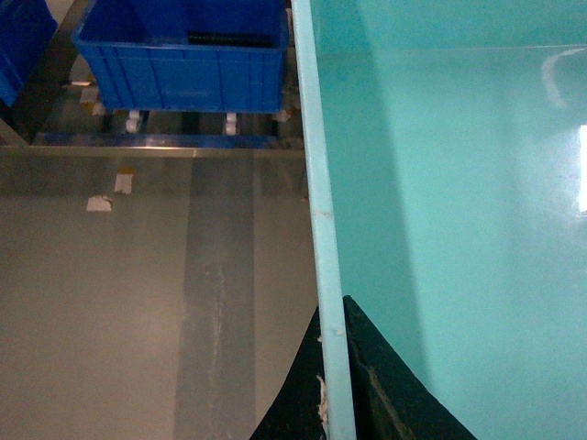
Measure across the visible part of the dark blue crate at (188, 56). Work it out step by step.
Physical size ≈ 40.8 cm
Endpoints: (83, 56), (284, 56)
Apparent size = 284 − 83 = 201 px
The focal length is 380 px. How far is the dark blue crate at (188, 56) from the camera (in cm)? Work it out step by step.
Distance from the camera = focal length × physical size / apparent size = 380 × 40.8 / 201 = 77.1 cm
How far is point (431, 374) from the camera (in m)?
0.152
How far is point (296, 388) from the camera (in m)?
0.067
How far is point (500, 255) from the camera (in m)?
0.167
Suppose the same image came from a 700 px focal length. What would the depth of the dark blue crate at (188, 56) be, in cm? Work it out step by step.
Distance from the camera = focal length × physical size / apparent size = 700 × 40.8 / 201 = 142.1 cm
